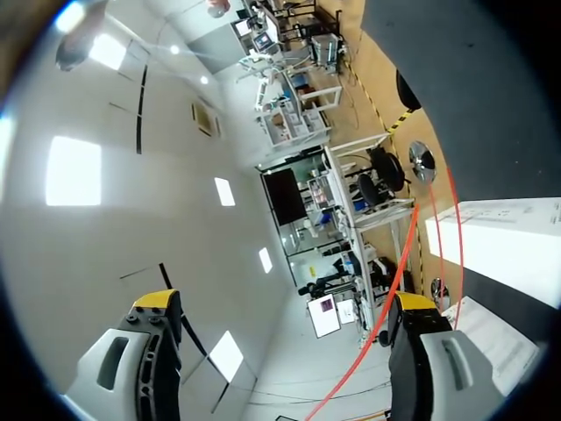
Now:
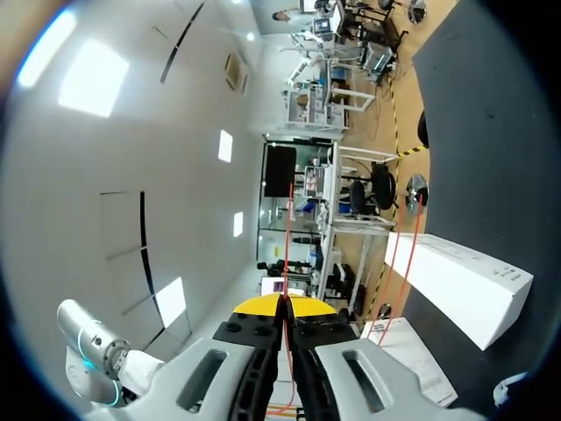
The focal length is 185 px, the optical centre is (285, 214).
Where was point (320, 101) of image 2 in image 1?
[294, 113]
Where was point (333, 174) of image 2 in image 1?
[336, 177]
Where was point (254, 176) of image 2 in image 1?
[263, 209]
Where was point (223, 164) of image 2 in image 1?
[229, 209]
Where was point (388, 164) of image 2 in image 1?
[383, 145]
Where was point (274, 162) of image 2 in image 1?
[276, 189]
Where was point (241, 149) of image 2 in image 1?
[240, 189]
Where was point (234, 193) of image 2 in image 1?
[250, 232]
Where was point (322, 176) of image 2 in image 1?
[326, 184]
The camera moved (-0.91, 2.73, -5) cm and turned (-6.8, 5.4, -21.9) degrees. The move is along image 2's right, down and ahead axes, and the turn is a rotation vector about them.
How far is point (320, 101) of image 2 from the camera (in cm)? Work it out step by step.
Match in image 1: (294, 113)
Lens distortion: too large to triangulate
Depth ≈ 384.5 cm
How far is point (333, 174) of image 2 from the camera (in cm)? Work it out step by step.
Match in image 1: (336, 177)
Lens distortion: small
Without the rotation = (336, 177) rotated by (6.8, -5.4, 21.9) degrees = (333, 174)
Shift in x = 333 - 333 = 0 px, too small to triangulate
Depth ≈ 175.1 cm
